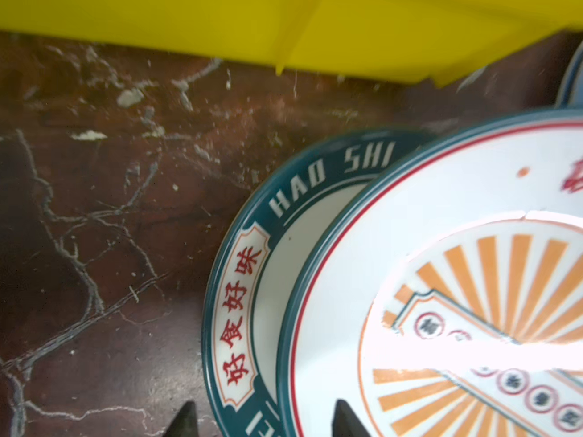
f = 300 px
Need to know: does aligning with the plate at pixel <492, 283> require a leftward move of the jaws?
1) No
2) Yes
1
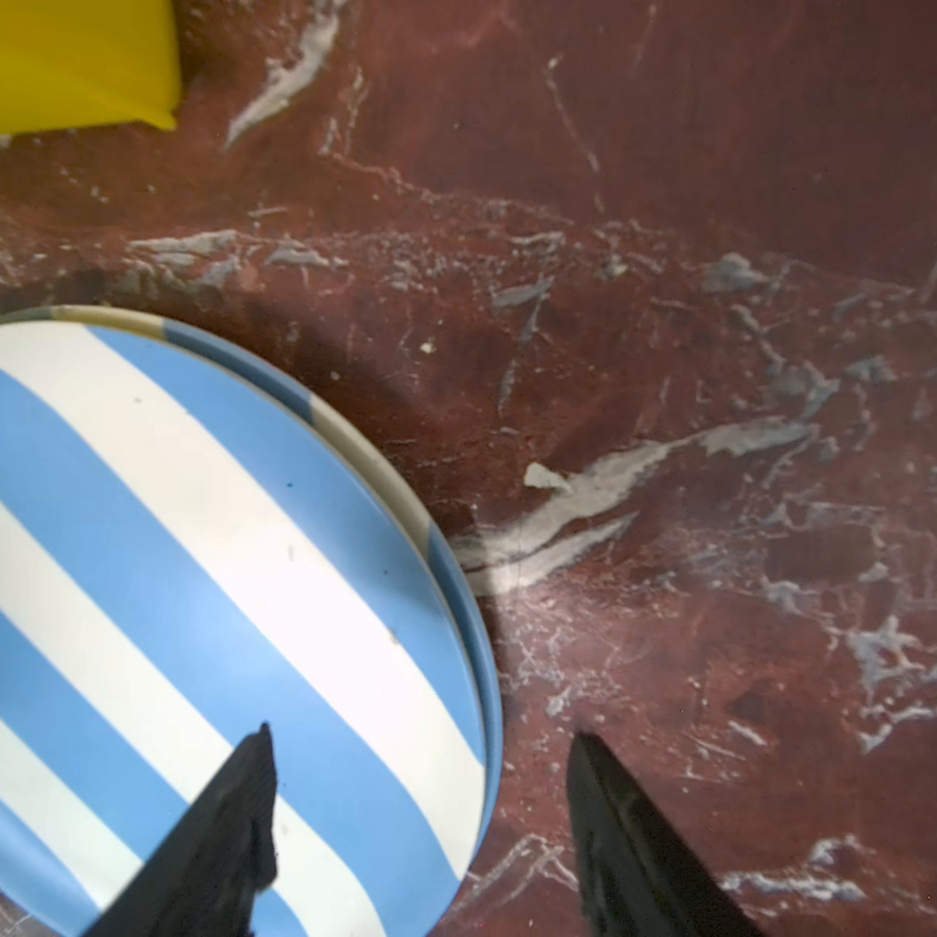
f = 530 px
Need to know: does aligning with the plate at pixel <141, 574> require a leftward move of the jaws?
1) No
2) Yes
2
